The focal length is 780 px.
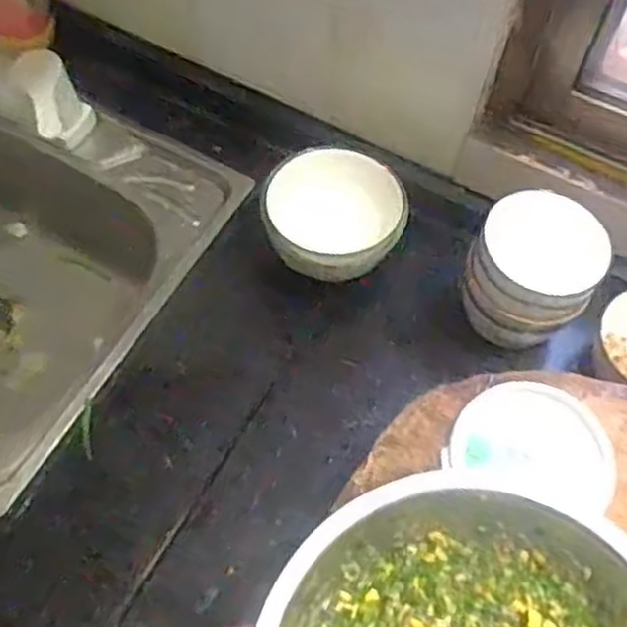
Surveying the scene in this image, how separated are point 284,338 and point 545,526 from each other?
0.291 meters

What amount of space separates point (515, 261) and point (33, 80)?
494mm

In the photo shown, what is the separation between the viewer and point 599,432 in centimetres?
61.6

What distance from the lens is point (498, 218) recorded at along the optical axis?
0.664 metres

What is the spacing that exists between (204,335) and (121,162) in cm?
23.9

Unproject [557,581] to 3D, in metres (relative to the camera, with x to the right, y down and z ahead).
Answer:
(0.164, 0.180, 0.525)

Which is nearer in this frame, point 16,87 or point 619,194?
point 619,194

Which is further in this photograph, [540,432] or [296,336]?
[296,336]

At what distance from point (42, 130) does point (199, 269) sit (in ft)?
0.666

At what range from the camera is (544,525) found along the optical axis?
52.7 cm

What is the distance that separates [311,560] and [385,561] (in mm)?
79

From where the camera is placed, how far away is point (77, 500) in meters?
0.653

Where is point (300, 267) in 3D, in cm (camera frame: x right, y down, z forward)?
(-1.2, -4.3, 72.4)

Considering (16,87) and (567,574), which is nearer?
(567,574)

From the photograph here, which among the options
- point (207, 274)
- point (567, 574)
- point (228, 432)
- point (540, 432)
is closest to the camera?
point (567, 574)

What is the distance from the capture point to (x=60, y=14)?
85.2 centimetres

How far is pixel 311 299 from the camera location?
2.415ft

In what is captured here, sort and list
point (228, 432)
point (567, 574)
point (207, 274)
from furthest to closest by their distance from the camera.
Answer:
point (207, 274) → point (228, 432) → point (567, 574)

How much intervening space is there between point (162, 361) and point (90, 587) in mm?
200

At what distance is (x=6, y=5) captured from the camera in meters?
0.824

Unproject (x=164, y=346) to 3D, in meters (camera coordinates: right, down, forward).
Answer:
(-0.137, 0.030, 0.716)

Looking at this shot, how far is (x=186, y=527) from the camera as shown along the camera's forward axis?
2.102ft

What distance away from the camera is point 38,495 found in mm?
653
